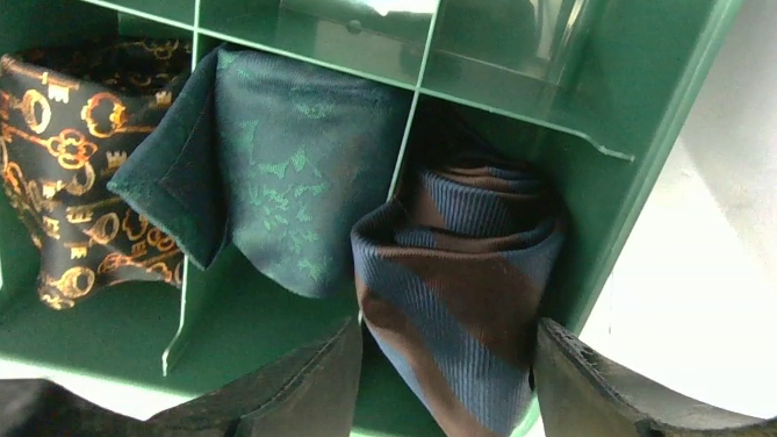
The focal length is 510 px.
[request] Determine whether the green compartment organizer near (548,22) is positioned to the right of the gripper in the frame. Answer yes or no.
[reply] yes
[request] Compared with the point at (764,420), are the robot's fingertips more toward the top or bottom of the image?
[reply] top
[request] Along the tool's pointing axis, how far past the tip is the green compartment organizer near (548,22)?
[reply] 4.1 inches
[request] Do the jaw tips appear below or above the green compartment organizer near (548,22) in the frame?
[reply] below
